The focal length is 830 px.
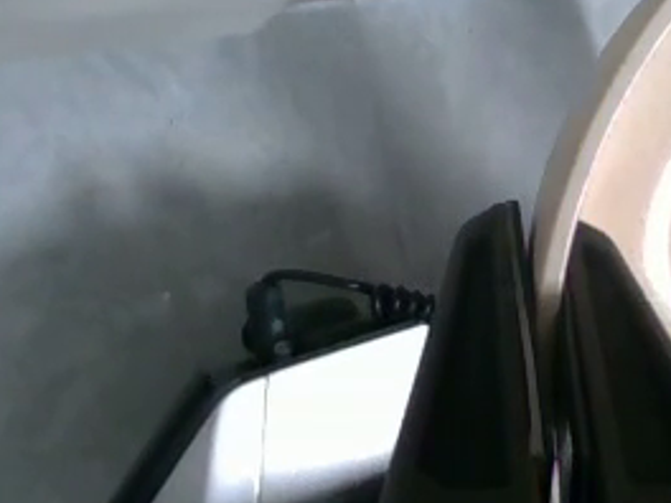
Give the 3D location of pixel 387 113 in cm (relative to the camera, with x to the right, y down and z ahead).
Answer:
(5.3, -13.1, 79.6)

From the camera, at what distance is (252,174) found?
2.476ft

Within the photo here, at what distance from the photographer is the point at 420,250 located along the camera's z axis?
820mm

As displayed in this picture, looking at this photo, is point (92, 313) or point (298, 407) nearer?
point (298, 407)

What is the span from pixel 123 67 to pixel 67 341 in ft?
0.742

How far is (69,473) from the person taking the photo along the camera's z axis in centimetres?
72.9

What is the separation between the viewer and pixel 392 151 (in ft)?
2.634

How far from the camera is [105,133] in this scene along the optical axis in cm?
70.7

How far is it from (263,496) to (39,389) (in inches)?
11.04

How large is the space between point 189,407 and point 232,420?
30mm

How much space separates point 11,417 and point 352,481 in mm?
320

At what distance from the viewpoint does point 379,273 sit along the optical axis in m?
0.803

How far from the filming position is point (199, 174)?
73.7cm

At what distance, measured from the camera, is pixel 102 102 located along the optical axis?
0.703 meters

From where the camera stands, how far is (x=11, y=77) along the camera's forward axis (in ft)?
2.214

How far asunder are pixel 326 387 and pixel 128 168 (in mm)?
299

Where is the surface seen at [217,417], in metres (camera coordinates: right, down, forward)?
(-0.066, 0.097, 0.497)

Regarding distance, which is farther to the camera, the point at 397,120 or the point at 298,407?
the point at 397,120

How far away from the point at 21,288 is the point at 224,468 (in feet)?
0.937

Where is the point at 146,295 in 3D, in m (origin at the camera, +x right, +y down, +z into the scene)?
(-0.154, 0.038, 0.731)
